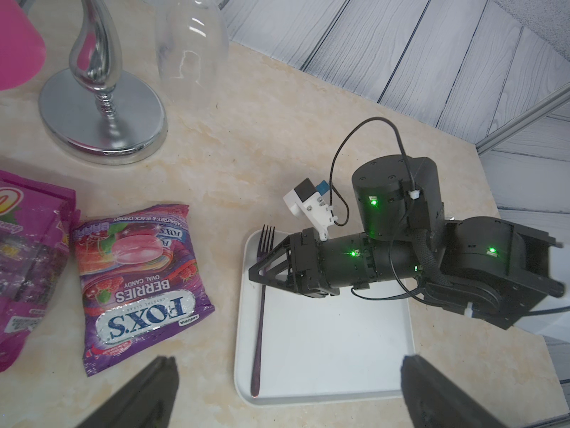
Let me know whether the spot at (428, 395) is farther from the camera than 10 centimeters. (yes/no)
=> no
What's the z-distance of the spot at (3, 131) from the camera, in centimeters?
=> ~29.3 centimeters
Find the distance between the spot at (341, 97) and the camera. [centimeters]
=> ~60.2 centimeters
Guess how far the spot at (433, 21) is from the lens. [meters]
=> ~0.559 meters
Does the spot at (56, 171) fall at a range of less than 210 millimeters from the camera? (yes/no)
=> no
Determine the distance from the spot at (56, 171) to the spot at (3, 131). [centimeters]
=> ~7.5 centimeters
